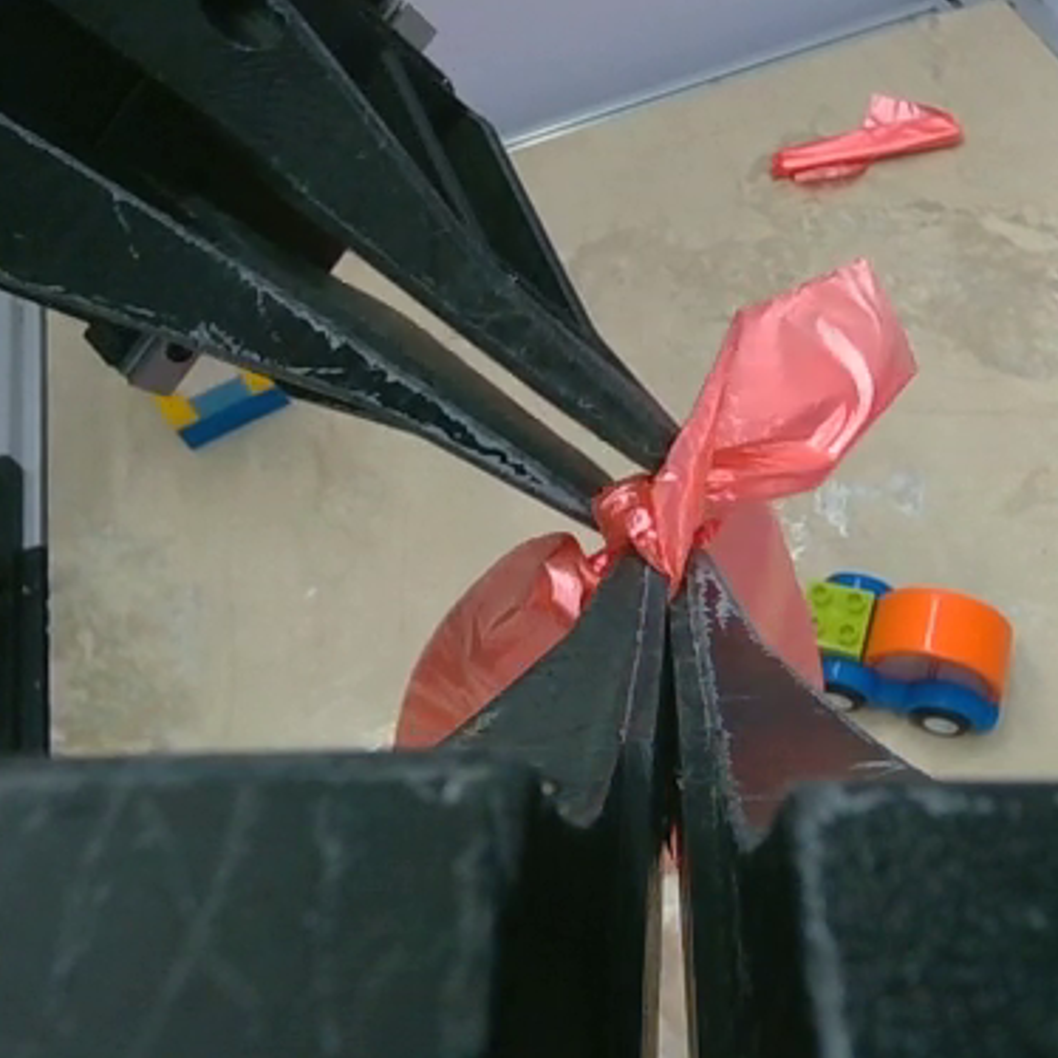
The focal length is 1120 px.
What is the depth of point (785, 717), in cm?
8.8
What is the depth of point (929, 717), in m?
0.50
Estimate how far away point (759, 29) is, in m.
0.84
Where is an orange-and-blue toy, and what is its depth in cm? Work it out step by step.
Location: (915, 652)
Opposite edges: (892, 710), (916, 585)
Size in pixels = sqrt((916 - 892)^2 + (710 - 585)^2) = 127 px
True size: about 5.8 cm
Depth = focal length * true size / size in pixels = 1120 * 5.8 / 127 = 51.1 cm
